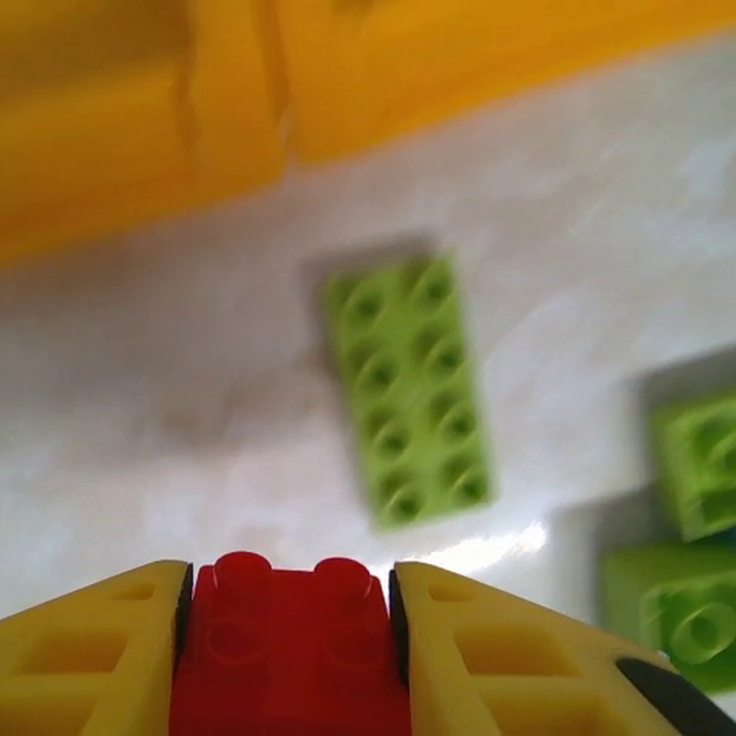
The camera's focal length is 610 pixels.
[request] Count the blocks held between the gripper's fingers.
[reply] There is one block held between the fingers.
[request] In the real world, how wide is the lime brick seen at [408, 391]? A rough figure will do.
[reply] 3cm
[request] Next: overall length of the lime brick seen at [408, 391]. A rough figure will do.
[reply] 6cm
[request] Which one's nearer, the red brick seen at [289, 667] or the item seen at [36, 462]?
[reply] The red brick
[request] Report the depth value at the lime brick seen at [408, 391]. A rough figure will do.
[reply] 14cm
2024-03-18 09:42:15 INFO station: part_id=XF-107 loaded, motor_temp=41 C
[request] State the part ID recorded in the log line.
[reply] The part ID recorded is XF-107.
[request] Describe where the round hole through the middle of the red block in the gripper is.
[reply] No hole; it has raised studs.
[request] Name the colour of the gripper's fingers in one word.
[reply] Yellow
